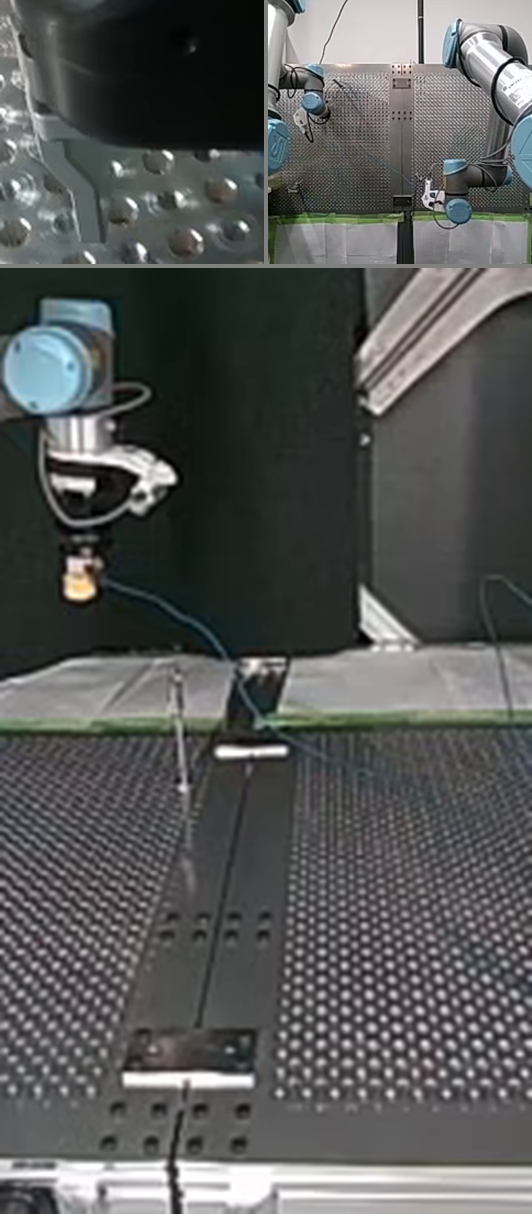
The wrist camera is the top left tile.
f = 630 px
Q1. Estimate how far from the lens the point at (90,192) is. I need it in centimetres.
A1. About 13.8 centimetres.

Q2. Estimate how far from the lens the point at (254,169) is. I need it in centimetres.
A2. About 17.8 centimetres.

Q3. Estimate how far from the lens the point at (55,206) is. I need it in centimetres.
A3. About 17.2 centimetres.

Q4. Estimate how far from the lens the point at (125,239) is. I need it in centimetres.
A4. About 16.4 centimetres.

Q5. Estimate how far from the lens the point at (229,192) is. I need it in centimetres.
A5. About 17.4 centimetres.

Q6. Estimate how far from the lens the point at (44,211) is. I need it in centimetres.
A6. About 17.1 centimetres.

